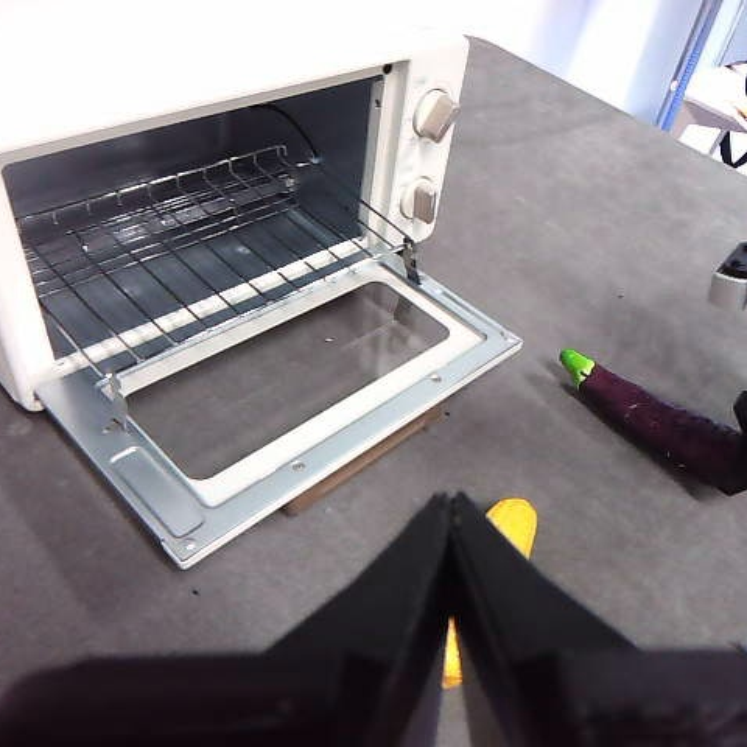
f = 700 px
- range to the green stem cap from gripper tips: 44.8 cm
